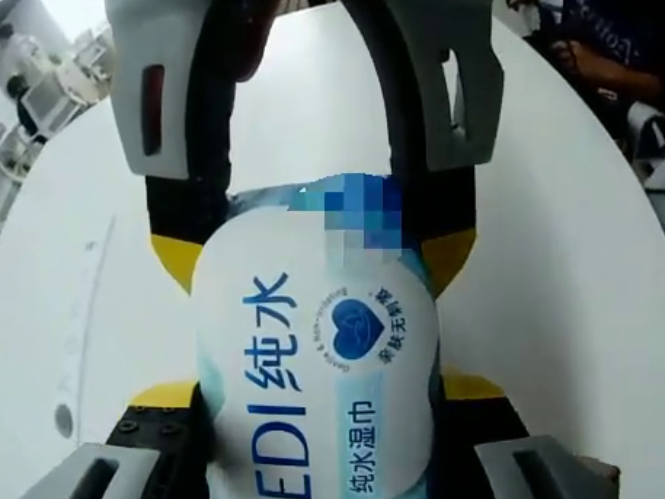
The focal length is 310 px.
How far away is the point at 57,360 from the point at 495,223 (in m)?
0.45

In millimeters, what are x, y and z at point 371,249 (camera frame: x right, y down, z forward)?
(12, 0, 90)

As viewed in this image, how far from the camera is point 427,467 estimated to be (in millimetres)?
72

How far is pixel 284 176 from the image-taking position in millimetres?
260

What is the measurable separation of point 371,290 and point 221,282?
0.148 feet

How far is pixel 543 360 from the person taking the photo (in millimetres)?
150

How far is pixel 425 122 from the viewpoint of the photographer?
7.1cm

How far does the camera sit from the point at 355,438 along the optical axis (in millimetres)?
74

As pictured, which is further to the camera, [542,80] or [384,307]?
[542,80]

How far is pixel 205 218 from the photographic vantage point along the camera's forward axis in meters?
0.09

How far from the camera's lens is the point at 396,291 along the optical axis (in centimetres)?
8.6

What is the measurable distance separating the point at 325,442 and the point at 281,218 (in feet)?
0.22

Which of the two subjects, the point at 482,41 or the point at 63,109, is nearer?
the point at 482,41

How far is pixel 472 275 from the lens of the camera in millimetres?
186

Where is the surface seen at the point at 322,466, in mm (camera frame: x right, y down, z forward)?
(-2, 62, 73)

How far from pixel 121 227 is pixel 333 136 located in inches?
9.85

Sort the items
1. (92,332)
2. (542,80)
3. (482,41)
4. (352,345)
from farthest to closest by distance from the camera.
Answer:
(542,80), (92,332), (352,345), (482,41)

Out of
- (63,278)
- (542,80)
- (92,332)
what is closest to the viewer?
(92,332)

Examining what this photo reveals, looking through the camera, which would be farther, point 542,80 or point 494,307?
point 542,80

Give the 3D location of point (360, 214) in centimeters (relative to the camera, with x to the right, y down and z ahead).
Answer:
(0.8, -1.1, 9.3)

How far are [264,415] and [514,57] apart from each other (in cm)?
43.0

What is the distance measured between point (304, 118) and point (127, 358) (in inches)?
11.14

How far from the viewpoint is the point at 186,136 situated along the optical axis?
0.239 feet
